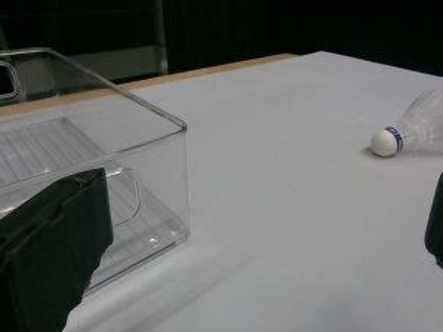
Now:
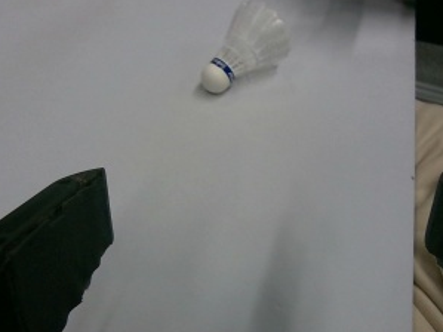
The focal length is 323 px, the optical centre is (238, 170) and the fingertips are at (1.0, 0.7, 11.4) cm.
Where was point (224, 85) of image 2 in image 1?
[390, 150]
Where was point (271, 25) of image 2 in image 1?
out of view
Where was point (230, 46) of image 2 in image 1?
[405, 120]
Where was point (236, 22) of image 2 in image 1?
[416, 104]
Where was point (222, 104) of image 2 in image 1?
[384, 164]
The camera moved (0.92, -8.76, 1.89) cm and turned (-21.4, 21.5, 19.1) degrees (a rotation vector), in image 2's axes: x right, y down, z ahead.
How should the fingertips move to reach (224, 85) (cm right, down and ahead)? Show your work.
Same point in image 1: (390, 150)
Lens distortion: small
Without the rotation = (390, 150) rotated by (21.4, -21.5, -19.1) degrees = (234, -3)
Shift in y = -3 - 85 = -88 px
Pixels from centre = -3 - 170 = -173 px
Depth = (focal length * move down - pixels from centre * move ahead) / shift = (323 * (-8.76) - (-173) * 1.89) / (-88) = (-2829.48 - (-326.97)) / (-88) = -2502.51 / (-88) = 28.4 cm
Right of the camera = (x - centre x) * depth / focal length = (224 - 238) * 28.4 / 323 = -1.2 cm
Down from the camera = (y - centre y) * depth / focal length = (85 - 170) * 28.4 / 323 = -7.5 cm
From the fingertips = (right, down, depth) - fingertips = (-1.2, -7.5, 28.4) - (1.0, 0.7, 11.4) = (-2.2, -8.2, 17.0) cm
Would closing now pinch that exact spot? no
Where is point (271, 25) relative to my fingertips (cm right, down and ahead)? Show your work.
Same point in image 1: out of view, so can't triangulate
Depth ≈ 27.5 cm
Right of the camera = (x - centre x) * depth / focal length = (271 - 238) * 27.5 / 323 = 2.8 cm
Down from the camera = (y - centre y) * depth / focal length = (25 - 170) * 27.5 / 323 = -12.3 cm
From the fingertips = (right, down, depth) - fingertips = (2.8, -12.3, 27.5) - (1.0, 0.7, 11.4) = (1.8, -13.0, 16.1) cm
Would closing now pinch that exact spot? no
